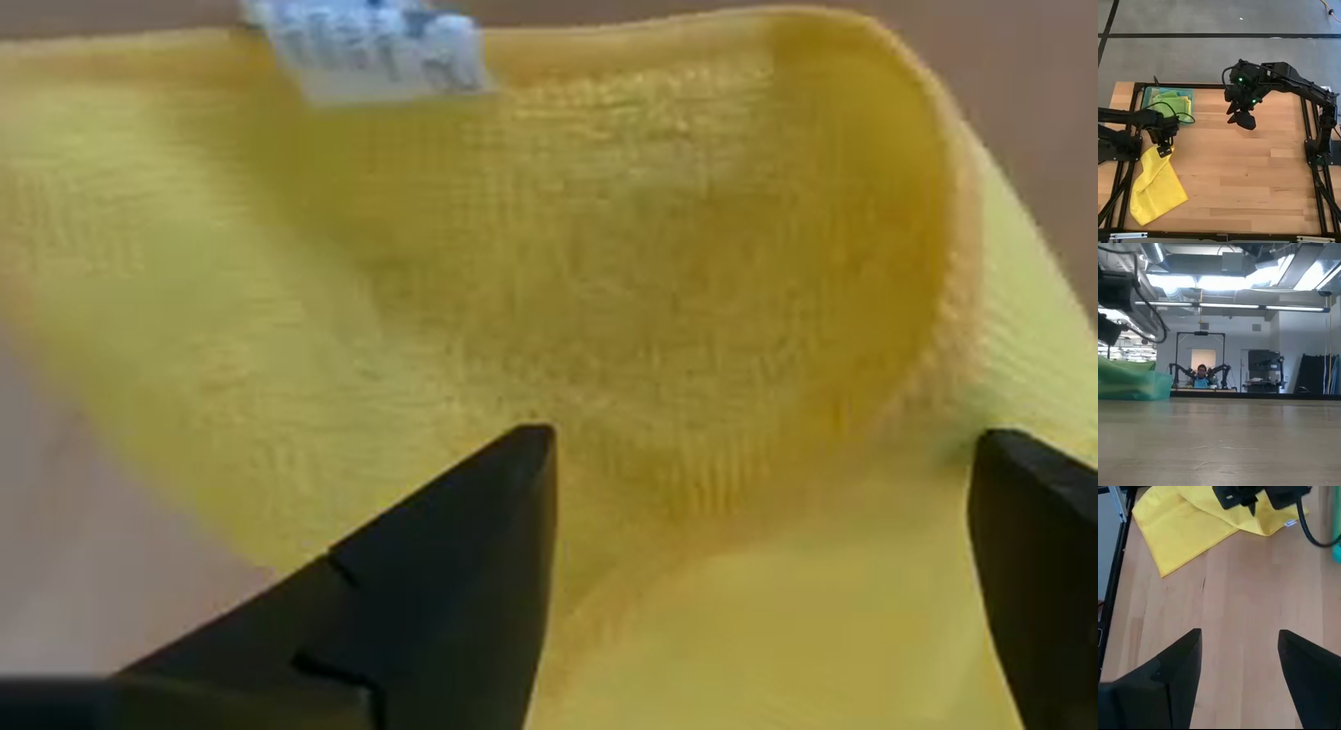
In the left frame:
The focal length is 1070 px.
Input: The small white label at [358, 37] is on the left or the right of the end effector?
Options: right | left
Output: left
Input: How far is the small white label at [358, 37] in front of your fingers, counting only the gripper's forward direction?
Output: 18 mm.
